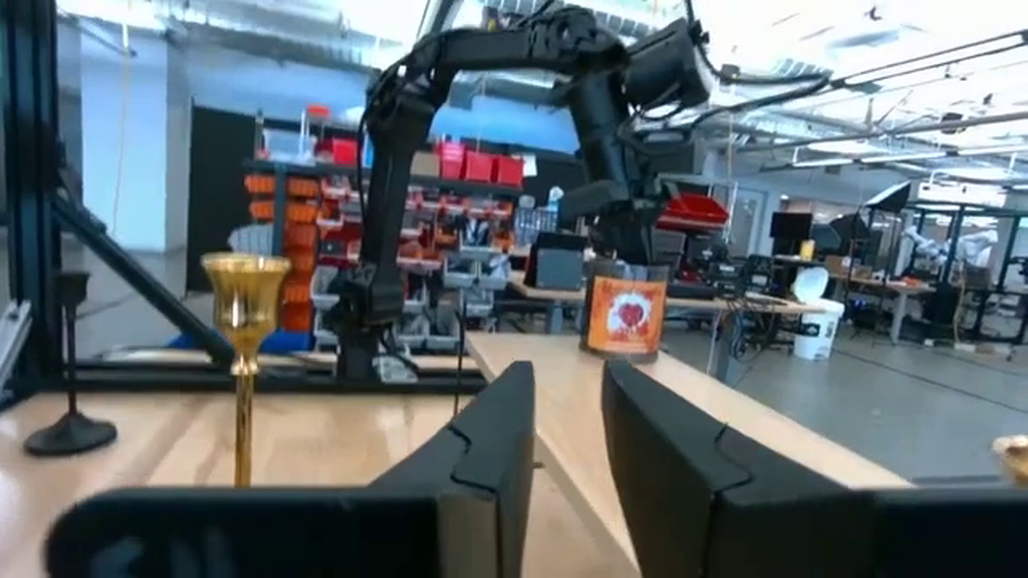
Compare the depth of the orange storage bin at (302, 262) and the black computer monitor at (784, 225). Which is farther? The black computer monitor
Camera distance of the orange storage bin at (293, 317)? Approximately 2499 millimetres
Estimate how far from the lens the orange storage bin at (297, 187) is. Approximately 2579 millimetres
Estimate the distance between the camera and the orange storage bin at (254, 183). Approximately 2617 millimetres
